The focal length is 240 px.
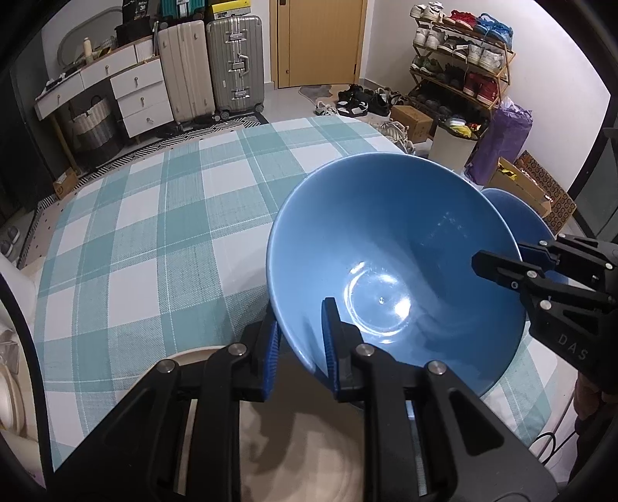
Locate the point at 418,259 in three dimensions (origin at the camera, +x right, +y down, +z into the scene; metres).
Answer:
(0.113, 0.018, 0.210)

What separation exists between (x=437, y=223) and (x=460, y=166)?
1.425 meters

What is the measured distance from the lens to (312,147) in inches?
17.74

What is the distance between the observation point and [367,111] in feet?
5.750

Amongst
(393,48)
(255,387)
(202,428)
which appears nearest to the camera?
(202,428)

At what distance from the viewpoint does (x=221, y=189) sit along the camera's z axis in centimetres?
36.8

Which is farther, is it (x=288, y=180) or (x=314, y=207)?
(x=288, y=180)

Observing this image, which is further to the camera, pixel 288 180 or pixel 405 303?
pixel 288 180

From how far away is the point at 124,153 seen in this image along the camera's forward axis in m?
1.434

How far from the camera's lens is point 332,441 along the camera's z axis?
15.1cm

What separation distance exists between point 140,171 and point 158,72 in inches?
56.73

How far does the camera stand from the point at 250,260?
28.9 centimetres

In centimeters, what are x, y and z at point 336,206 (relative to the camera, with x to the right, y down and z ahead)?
(2.7, -2.7, 18.7)

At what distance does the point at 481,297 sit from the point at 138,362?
0.358 meters

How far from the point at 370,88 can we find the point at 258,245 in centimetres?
284.5

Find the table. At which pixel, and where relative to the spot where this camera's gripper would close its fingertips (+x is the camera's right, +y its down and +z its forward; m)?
(155, 232), offset (-0.223, -0.047, 0.181)

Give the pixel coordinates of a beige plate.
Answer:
(309,436)

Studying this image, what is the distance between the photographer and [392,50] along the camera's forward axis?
1.770m

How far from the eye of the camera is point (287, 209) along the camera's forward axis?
145mm

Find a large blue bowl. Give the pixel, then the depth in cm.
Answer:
[390, 267], 21.5 cm
